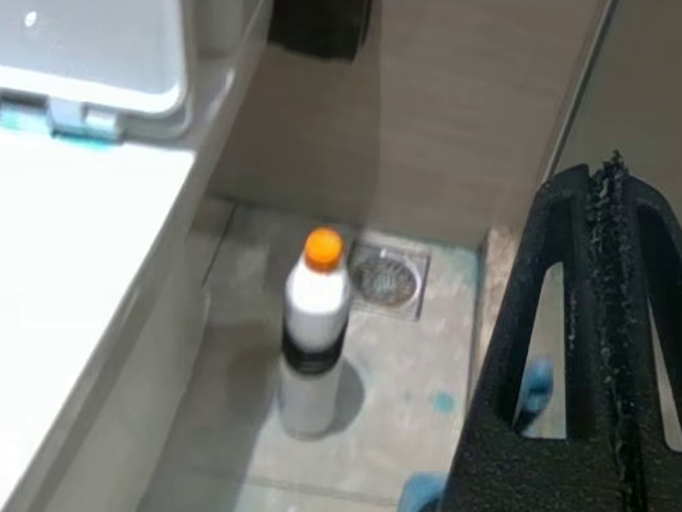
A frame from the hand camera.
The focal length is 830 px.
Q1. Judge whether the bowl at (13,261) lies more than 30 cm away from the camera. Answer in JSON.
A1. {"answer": true}

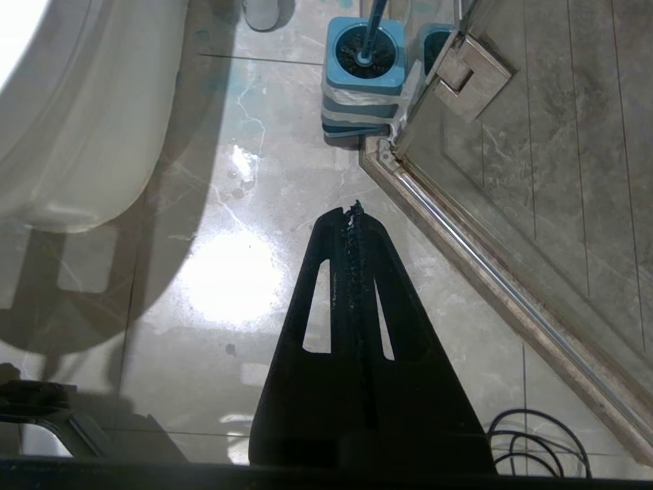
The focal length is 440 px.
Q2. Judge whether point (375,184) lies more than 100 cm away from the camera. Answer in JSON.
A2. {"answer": false}

